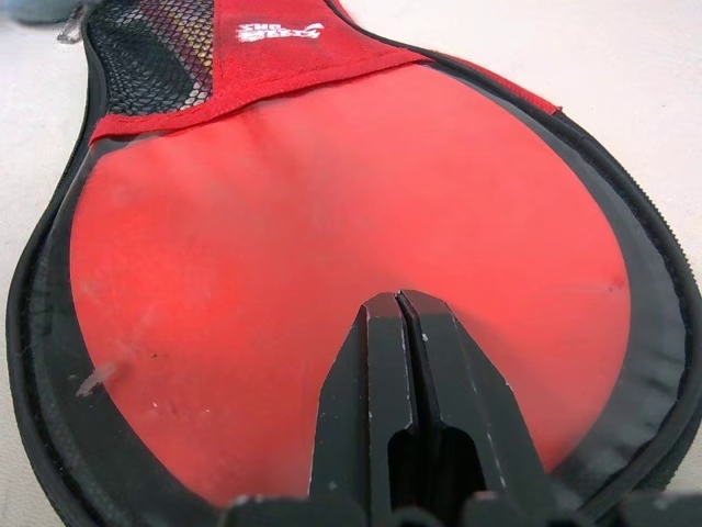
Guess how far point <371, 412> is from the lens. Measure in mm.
approx. 63 mm
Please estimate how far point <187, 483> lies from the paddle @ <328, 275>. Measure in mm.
approx. 56 mm
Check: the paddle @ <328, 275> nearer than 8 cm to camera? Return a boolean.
false
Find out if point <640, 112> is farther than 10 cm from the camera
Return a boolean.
true
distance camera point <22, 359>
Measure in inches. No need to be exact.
approx. 4 in
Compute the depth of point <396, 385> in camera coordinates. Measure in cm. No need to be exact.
approx. 7 cm
